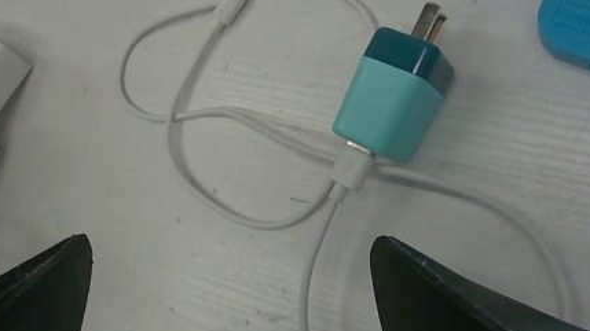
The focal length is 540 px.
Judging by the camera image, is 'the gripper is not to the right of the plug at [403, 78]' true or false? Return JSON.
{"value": "true"}
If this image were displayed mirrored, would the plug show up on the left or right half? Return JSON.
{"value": "left"}
